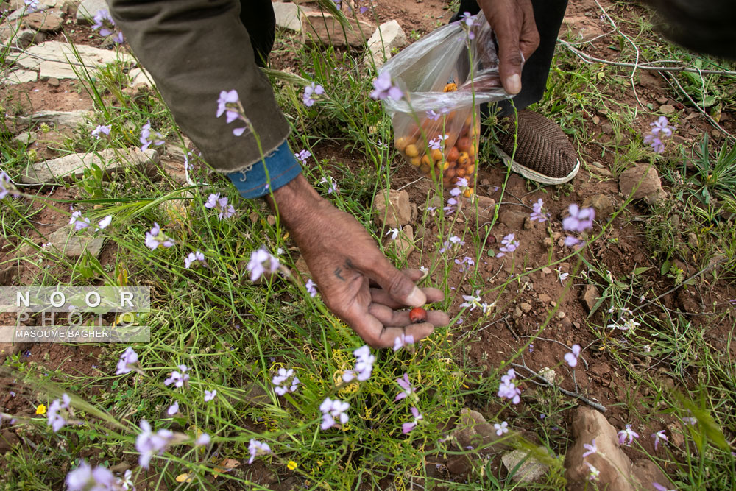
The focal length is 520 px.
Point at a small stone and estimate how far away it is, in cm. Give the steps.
Position in the image: (85, 161)
Endpoints: (20, 176), (157, 154)
Apparent size = sqrt((157 - 20)^2 + (176 - 154)^2) = 139 px
Real size: about 24.4 cm
Depth = focal length * real size / apparent size = 520 * 24.4 / 139 = 91.3 cm
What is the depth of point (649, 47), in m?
1.111
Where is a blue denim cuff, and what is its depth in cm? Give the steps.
Position in the image: (275, 175)
Endpoints: (237, 189), (296, 158)
Apparent size = sqrt((296 - 237)^2 + (189 - 158)^2) = 67 px
Real size: about 8.0 cm
Depth = focal length * real size / apparent size = 520 * 8.0 / 67 = 62.1 cm
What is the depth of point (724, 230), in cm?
83.8
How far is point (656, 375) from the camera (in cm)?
71.8
